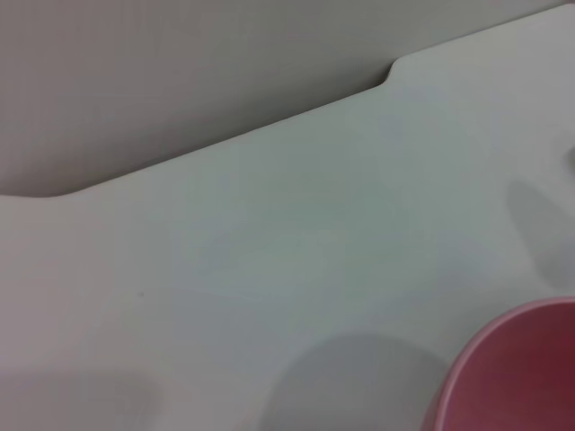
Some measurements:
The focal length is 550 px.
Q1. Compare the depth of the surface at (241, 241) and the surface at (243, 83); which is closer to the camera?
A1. The surface at (241, 241).

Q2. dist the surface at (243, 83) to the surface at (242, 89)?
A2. 0.5 cm.

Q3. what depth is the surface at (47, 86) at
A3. 31.8 cm.

